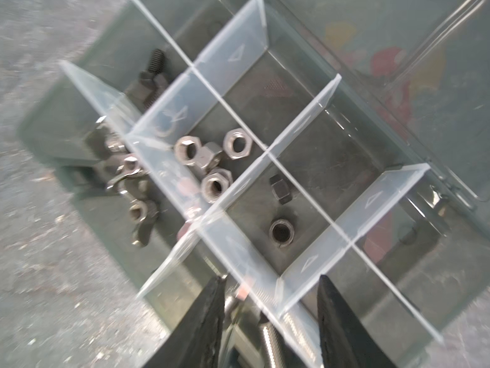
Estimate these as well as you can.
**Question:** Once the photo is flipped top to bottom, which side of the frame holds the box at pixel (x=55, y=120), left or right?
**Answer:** Left

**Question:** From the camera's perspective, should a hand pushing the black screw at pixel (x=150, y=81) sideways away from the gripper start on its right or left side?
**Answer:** Right

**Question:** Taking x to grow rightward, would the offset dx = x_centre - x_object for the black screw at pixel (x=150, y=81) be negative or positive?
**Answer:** Positive

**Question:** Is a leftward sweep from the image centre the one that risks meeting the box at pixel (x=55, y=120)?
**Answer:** Yes

